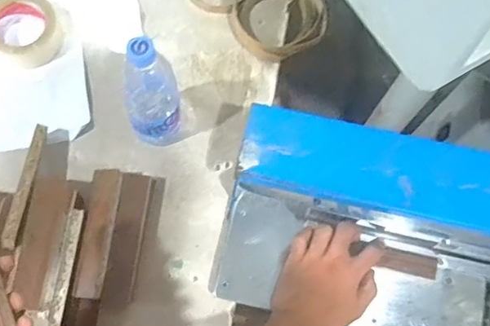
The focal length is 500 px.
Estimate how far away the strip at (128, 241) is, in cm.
66.5
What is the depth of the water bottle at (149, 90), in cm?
63.0
